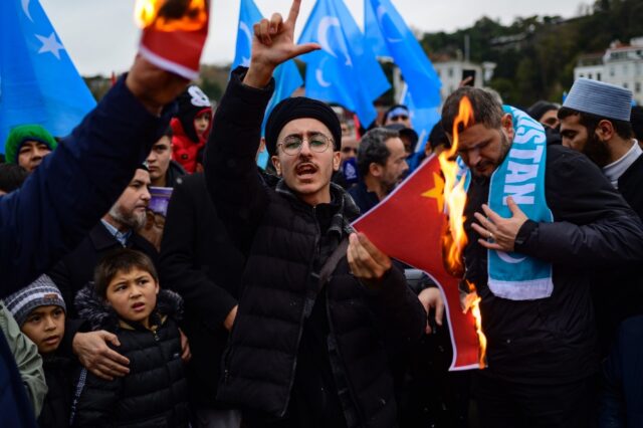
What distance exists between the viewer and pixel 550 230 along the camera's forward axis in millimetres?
2639

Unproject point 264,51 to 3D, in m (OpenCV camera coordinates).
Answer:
(-0.18, -0.52, 1.95)

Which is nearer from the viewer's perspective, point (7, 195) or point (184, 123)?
point (7, 195)

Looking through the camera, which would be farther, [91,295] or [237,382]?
[91,295]

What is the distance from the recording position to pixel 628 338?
9.62 ft

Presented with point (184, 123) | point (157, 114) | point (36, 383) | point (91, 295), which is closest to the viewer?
point (157, 114)

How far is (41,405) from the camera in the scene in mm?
2627

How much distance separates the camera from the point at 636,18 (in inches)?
1681

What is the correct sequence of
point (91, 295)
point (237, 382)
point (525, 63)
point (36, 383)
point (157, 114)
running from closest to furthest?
point (157, 114)
point (237, 382)
point (36, 383)
point (91, 295)
point (525, 63)

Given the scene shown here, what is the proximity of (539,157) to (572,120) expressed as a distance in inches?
32.4

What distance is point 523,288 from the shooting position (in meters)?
2.73

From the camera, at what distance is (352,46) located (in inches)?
278

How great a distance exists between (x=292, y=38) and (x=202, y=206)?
4.51 feet

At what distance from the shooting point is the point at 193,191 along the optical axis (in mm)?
3170

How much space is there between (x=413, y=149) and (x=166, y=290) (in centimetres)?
487

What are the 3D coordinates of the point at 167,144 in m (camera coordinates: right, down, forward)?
(-1.00, -0.45, 3.94)

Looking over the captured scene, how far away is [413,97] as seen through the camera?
24.5 ft

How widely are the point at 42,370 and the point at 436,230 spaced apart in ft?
6.09

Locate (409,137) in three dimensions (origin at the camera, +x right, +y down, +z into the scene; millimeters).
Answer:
(1054, -922, 7258)

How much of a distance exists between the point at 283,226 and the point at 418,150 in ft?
18.1

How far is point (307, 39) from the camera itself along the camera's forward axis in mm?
6770

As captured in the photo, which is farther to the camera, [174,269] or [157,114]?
[174,269]

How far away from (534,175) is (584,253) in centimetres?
41
